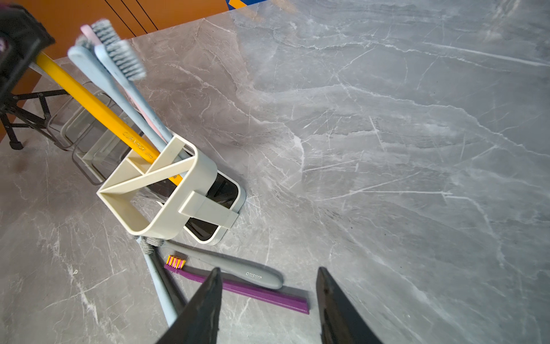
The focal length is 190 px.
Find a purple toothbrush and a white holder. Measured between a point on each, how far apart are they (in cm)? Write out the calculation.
Purple toothbrush: at (293, 302), depth ≈ 19.5 cm
White holder: at (188, 203), depth ≈ 16.0 cm
Gap across the image ≈ 13.5 cm
Depth gap = 19.5 − 16.0 = 3.5 cm
Distance = √(gap across the image² + depth gap²) = √(13.5² + 3.5²) = 13.9 cm
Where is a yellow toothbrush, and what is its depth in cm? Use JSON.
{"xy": [92, 104], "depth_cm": 14.2}
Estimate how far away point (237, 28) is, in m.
0.40
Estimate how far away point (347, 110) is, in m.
0.27
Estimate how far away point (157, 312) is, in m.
0.23
